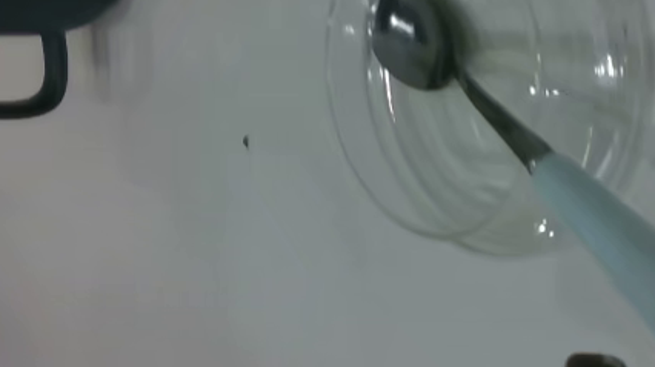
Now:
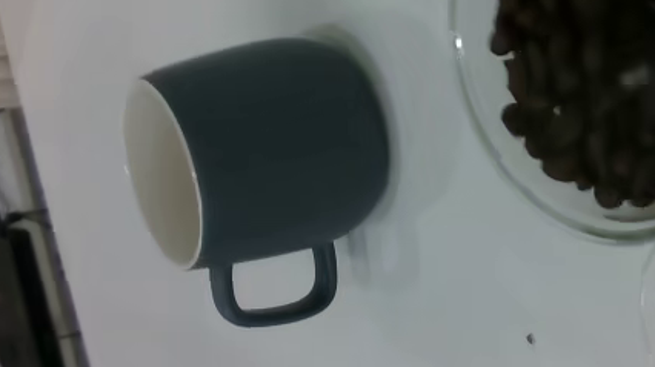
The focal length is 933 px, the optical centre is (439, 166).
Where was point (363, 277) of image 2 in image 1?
[102, 87]
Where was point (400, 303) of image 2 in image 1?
[135, 117]
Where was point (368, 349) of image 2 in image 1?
[105, 175]
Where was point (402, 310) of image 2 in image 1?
[136, 126]
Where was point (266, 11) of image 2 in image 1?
out of view
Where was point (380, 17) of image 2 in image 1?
out of view
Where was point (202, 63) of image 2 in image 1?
out of view
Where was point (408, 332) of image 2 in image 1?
[140, 151]
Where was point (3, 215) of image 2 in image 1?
out of view
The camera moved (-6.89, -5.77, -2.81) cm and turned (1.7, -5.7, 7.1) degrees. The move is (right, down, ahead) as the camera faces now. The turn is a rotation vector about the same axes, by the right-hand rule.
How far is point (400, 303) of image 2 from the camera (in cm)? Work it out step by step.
In image 1: (135, 117)
Lens distortion: small
Corrected for the turn = (135, 117) rotated by (-1.7, 5.7, -7.1) degrees = (233, 177)
Parallax in x = 233 - 400 = -167 px
Pixels from centre = 233 - 439 = -206 px
Depth = (focal length * move right - pixels from centre * move ahead) / parallax = (933 * (-6.89) - (-206) * (-2.81)) / (-167) = (-6428.37 - 578.86) / (-167) = -7007.23 / (-167) = 42.0 cm
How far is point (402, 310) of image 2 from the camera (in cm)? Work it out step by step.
In image 1: (136, 126)
Lens distortion: small
Corrected for the turn = (136, 126) rotated by (-1.7, 5.7, -7.1) degrees = (235, 185)
Parallax in x = 235 - 402 = -167 px
Pixels from centre = 235 - 439 = -204 px
Depth = (focal length * move right - pixels from centre * move ahead) / parallax = (933 * (-6.89) - (-204) * (-2.81)) / (-167) = (-6428.37 - 573.24) / (-167) = -7001.61 / (-167) = 41.9 cm
